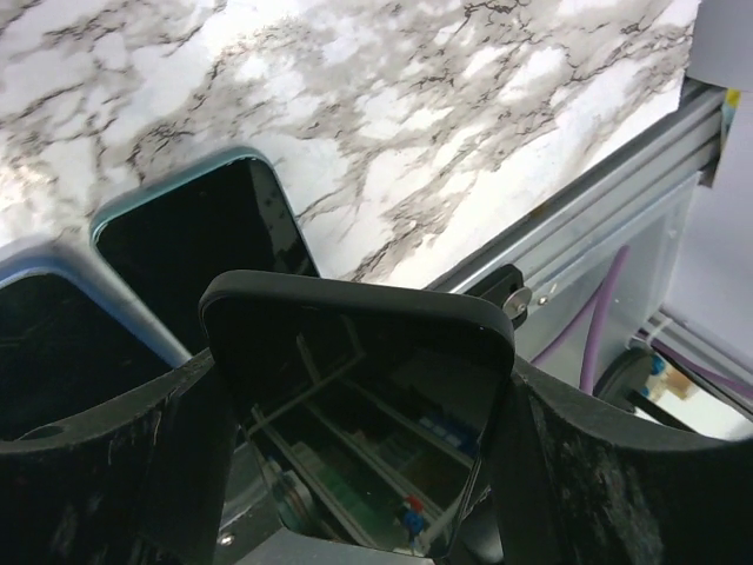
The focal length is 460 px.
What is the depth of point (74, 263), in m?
0.167
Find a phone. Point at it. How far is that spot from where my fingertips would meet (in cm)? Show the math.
Where the fingertips would meet: pixel (360, 346), depth ≈ 14.9 cm
Phone: pixel (218, 218), depth ≈ 17.9 cm
Ahead = object depth - fingertip depth = 17.9 - 14.9 = 3.0 cm
Right of the fingertips ≈ -5.7 cm
Down from the fingertips ≈ -4.5 cm
Distance = sqrt(ahead^2 + right^2 + down^2) = sqrt(3.0^2 + (-5.7)^2 + (-4.5)^2) = 7.9 cm
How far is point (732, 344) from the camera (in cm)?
48.3
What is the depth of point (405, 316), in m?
0.096
